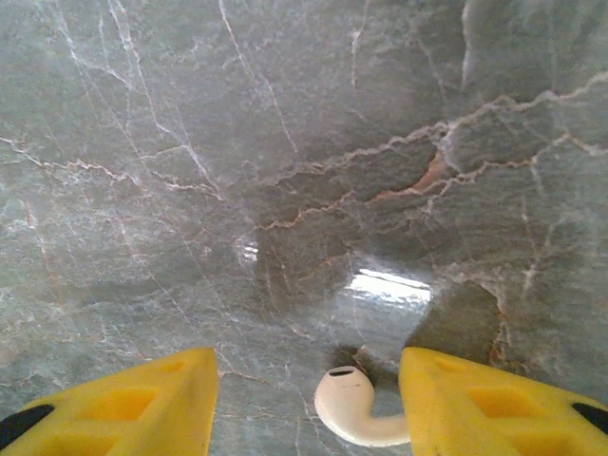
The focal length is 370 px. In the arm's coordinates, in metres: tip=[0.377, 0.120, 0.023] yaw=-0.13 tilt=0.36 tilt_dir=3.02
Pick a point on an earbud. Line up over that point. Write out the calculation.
Earbud: at (345, 391)
Going straight down, the gripper lands at: (318, 345)
Gap right in the picture ≈ 0.010 m
Gap up in the picture ≈ -0.006 m
Picture right, in the arm's axes = (cos(yaw), sin(yaw)) = (cos(-0.13), sin(-0.13)) = (0.992, -0.130)
Picture up, in the arm's axes = (-sin(yaw), cos(yaw)) = (0.130, 0.992)
Move = gap right × picture right + gap up × picture up = 0.010 × (0.992, -0.130) + (-0.006) × (0.130, 0.992) = (0.009, -0.007) m
New position = tip + move = (0.377, 0.120) + (0.009, -0.007) = (0.386, 0.113) m
Length of the move = √(0.009² + (-0.007)²) = 0.011 m
Lined up to begin with (within 0.02 m)? 0.011 < 0.02, so yes
